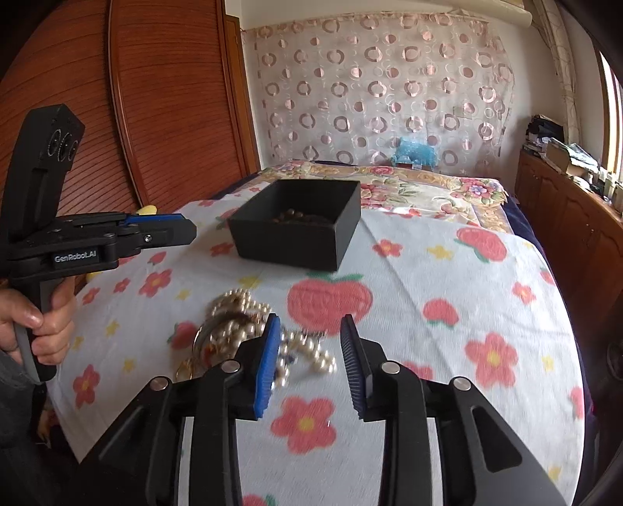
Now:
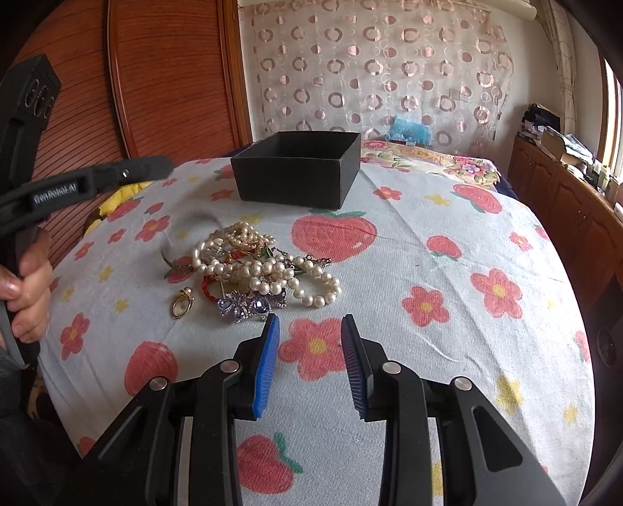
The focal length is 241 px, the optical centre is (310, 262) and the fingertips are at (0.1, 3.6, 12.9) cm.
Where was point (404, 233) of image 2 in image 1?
[401, 300]
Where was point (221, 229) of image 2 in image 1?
[220, 297]
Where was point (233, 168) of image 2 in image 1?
[231, 227]
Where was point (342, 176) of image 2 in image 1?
[338, 242]
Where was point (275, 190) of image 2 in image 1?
[272, 253]
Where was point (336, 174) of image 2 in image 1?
[331, 241]
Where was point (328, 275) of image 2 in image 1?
[321, 349]
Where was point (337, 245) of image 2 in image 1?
[331, 316]
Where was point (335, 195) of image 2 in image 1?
[331, 260]
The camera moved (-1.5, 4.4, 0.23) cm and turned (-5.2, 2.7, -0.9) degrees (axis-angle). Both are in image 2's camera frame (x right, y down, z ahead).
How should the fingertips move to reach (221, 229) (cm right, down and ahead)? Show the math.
Same point in image 1: (220, 297)
Lens distortion: too large to triangulate
Estimated depth ≈ 22.7 cm
Right of the camera ≈ -8.8 cm
Down from the camera ≈ -3.2 cm
Offset = (right, down, depth) - fingertips = (-8.8, -3.2, 22.7) - (0.1, 3.6, 12.9) = (-8.9, -6.8, 9.8) cm
Between the fingers? no
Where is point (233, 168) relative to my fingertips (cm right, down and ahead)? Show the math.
Same point in image 1: (231, 227)
Lens distortion: too large to triangulate
Estimated depth ≈ 25.1 cm
Right of the camera ≈ -8.8 cm
Down from the camera ≈ -10.8 cm
Offset = (right, down, depth) - fingertips = (-8.8, -10.8, 25.1) - (0.1, 3.6, 12.9) = (-8.9, -14.4, 12.2) cm
Between the fingers? no
